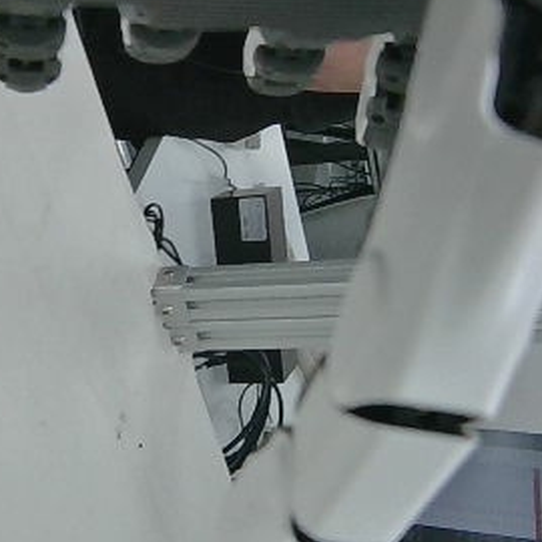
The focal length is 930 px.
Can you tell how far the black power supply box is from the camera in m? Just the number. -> 1.037
